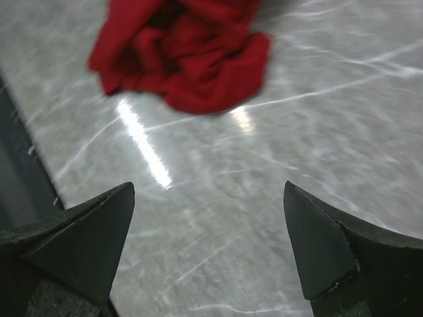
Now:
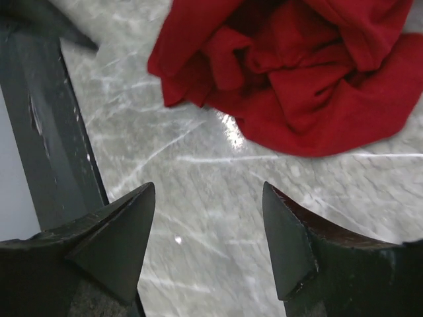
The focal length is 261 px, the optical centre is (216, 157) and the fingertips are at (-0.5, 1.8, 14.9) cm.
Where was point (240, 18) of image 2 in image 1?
[156, 25]
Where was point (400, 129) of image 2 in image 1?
[258, 86]
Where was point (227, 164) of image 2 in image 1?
[157, 130]
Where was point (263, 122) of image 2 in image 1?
[179, 91]
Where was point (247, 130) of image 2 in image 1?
[169, 99]
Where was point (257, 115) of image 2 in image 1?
[175, 89]
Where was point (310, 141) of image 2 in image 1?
[213, 101]
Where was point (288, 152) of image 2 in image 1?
[199, 113]
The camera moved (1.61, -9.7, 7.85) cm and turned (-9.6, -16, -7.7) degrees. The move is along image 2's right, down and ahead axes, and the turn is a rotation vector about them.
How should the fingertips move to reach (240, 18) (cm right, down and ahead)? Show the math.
Same point in image 1: (156, 25)
Lens distortion: small
With the camera's turn undone = (156, 25) rotated by (9.6, 16, 7.7) degrees = (250, -36)
Disparity in y = -36 − 18 = -54 px
Pixels from centre = -36 − 157 = -193 px
Depth = (focal length × move down − pixels from centre × move ahead) / disparity = (261 × (-9.7) − (-193) × 7.85) / (-54) = (-2531.7 − (-1515.05)) / (-54) = -1016.65 / (-54) = 18.8 cm
Right of the camera = (x − centre x) × depth / focal length = (240 − 216) × 18.8 / 261 = 1.7 cm
Down from the camera = (y − centre y) × depth / focal length = (18 − 157) × 18.8 / 261 = -10.0 cm
From the fingertips = (right, down, depth) − fingertips = (1.7, -10.0, 18.8) − (-0.5, 1.8, 14.9) = (2.2, -11.8, 3.9) cm
Between the fingers? no
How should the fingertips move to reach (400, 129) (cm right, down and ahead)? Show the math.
Same point in image 1: (258, 86)
Lens distortion: small
With the camera's turn undone = (258, 86) rotated by (9.6, 16, 7.7) degrees = (359, 39)
Disparity in y = 39 − 129 = -90 px
Pixels from centre = 39 − 157 = -118 px
Depth = (focal length × move down − pixels from centre × move ahead) / disparity = (261 × (-9.7) − (-118) × 7.85) / (-90) = (-2531.7 − (-926.3)) / (-90) = -1605.4 / (-90) = 17.8 cm
Right of the camera ≈ 12.7 cm
Down from the camera ≈ -1.9 cm
From the fingertips = (right, down, depth) − fingertips = (12.7, -1.9, 17.8) − (-0.5, 1.8, 14.9) = (13.2, -3.7, 2.9) cm
Between the fingers? no
